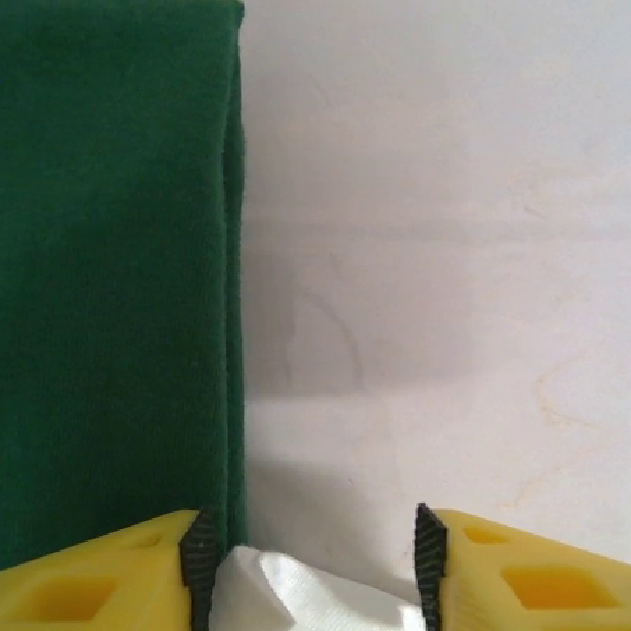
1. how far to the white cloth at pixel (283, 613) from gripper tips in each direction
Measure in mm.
Left: 5 mm; down: 10 mm; back: 7 mm.
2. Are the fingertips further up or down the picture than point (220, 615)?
Up.
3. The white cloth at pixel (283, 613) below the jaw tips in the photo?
Yes.
